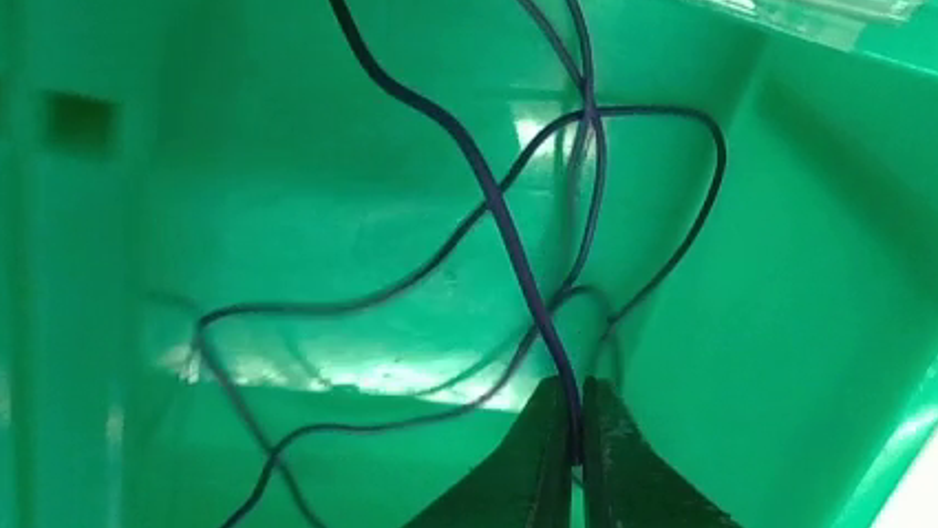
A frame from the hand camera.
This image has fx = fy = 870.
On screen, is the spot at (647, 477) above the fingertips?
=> No.
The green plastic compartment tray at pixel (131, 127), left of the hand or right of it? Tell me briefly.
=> Easy: left.
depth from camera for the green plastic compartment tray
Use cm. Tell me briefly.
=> Roughly 8 centimetres.
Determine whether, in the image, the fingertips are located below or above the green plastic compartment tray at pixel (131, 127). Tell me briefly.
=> In the image, the fingertips are below the green plastic compartment tray at pixel (131, 127).
